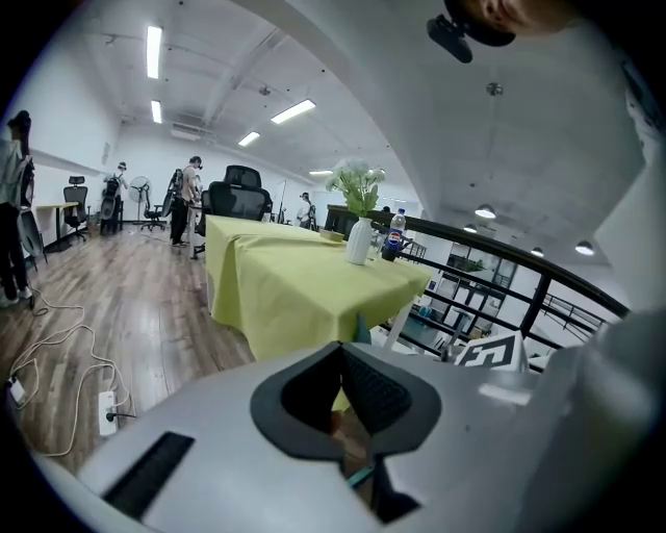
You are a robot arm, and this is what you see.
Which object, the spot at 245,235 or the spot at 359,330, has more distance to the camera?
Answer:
spot at 245,235
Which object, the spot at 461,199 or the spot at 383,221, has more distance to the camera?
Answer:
spot at 461,199
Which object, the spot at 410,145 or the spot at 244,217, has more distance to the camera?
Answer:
spot at 410,145
